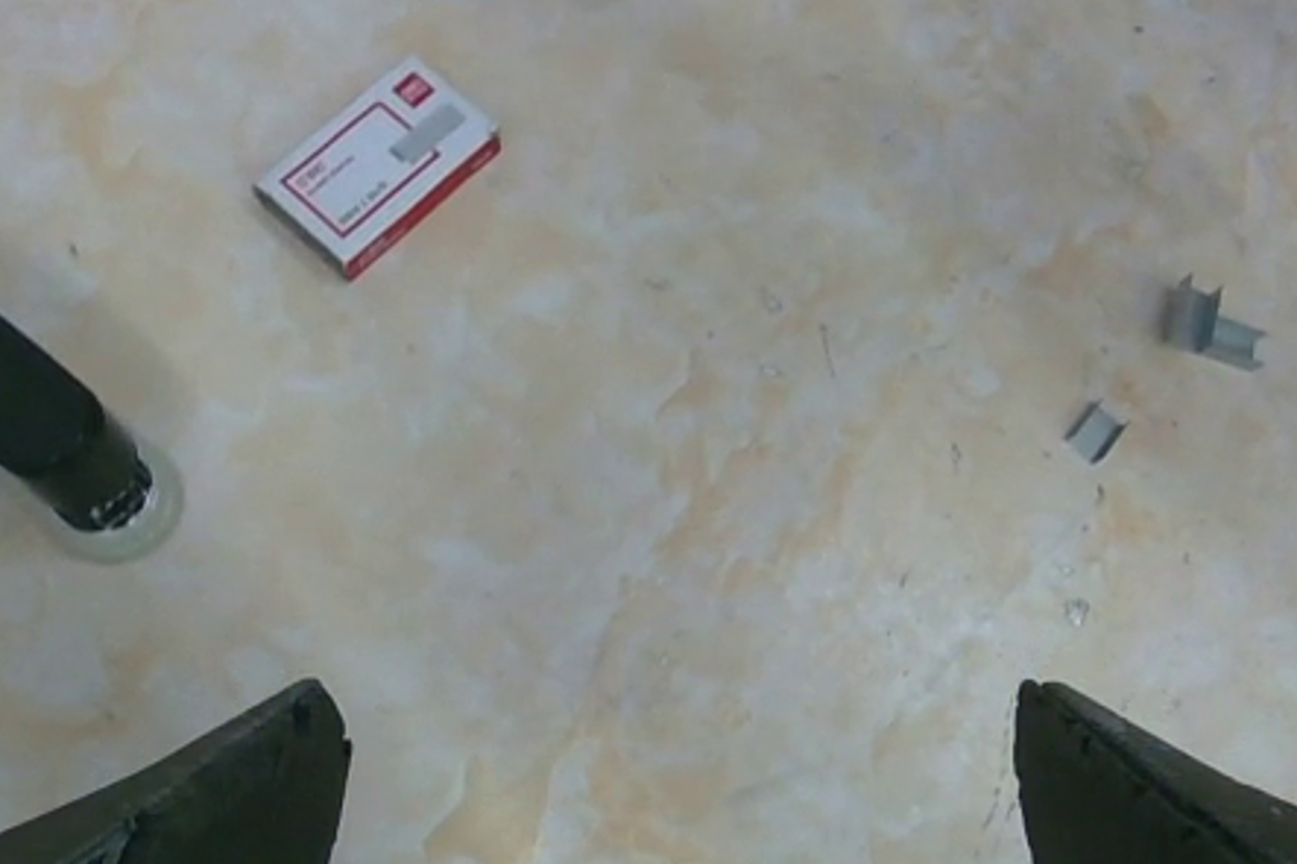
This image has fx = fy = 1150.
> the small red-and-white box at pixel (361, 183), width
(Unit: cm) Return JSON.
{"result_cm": 4.1}
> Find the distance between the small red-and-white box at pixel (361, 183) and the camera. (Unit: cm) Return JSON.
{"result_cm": 34.8}
